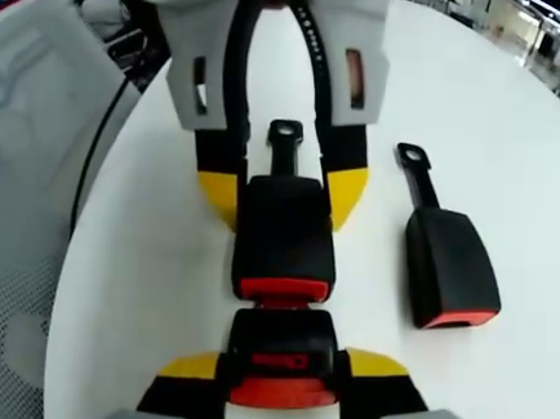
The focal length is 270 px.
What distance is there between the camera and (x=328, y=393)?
9.7 cm

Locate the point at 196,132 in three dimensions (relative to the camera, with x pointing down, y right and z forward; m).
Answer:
(-0.038, -0.039, 0.123)

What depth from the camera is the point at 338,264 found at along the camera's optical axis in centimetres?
15.6

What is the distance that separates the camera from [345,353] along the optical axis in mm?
101

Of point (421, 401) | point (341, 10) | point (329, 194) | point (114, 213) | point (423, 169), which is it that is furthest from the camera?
point (423, 169)

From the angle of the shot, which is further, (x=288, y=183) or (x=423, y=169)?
(x=423, y=169)

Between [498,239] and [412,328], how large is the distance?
118mm

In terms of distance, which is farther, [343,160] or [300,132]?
[300,132]

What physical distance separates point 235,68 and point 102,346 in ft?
0.535

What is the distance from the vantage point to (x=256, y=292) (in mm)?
126

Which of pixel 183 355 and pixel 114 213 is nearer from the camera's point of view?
pixel 183 355

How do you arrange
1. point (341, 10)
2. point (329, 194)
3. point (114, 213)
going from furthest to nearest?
1. point (114, 213)
2. point (329, 194)
3. point (341, 10)

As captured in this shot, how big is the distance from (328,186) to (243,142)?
4.8 centimetres

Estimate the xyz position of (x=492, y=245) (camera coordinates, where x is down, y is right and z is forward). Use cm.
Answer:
(2.4, 16.7, 16.6)

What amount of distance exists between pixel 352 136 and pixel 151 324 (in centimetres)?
14.4

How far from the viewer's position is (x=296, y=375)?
0.097 m

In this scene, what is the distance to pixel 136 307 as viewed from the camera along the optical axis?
13.5cm

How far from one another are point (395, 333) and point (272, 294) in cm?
7.3

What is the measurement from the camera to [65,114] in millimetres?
185

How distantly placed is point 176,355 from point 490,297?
0.175 m

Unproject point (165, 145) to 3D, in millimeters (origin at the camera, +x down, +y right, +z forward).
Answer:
(-57, -97, 216)

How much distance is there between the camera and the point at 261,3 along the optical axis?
0.092 m

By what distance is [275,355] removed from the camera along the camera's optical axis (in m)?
0.102
